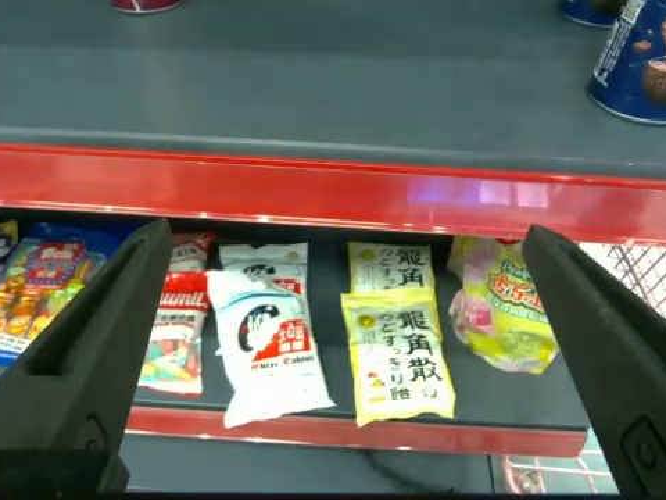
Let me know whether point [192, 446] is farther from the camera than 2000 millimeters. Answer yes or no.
no
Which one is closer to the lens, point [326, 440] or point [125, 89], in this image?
point [125, 89]
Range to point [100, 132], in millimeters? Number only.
268
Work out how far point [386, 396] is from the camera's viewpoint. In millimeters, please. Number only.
555
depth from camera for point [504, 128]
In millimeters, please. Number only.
282
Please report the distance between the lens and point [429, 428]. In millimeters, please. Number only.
556
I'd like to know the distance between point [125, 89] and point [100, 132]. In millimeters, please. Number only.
52
